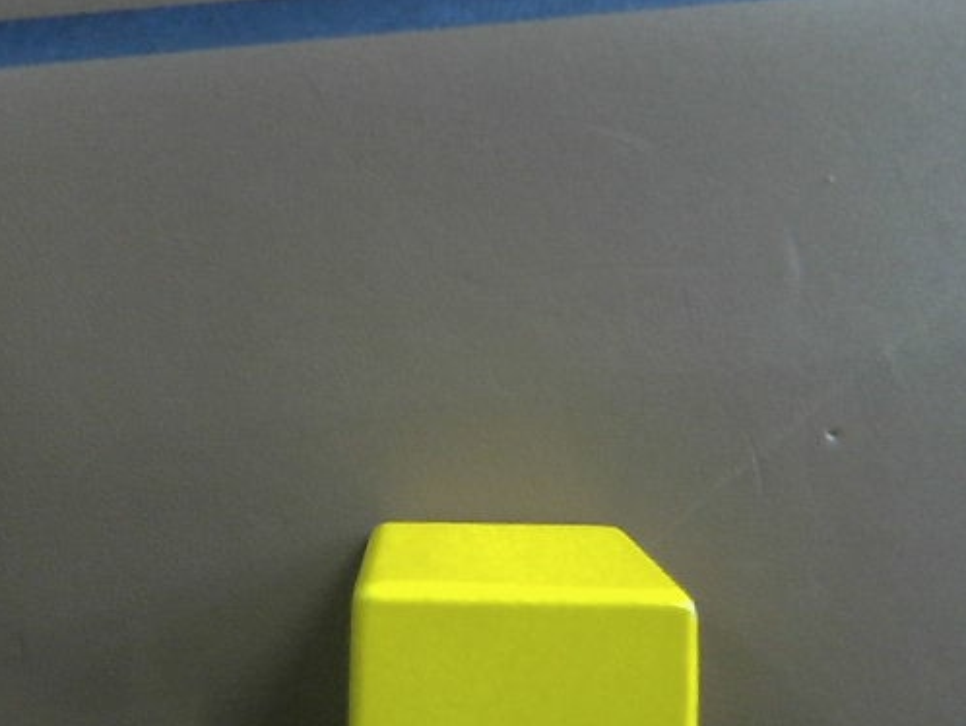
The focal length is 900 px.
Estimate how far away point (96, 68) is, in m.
0.184
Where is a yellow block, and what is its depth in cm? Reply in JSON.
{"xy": [526, 635], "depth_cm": 12.9}
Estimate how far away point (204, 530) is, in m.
0.176
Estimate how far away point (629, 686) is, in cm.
12.9
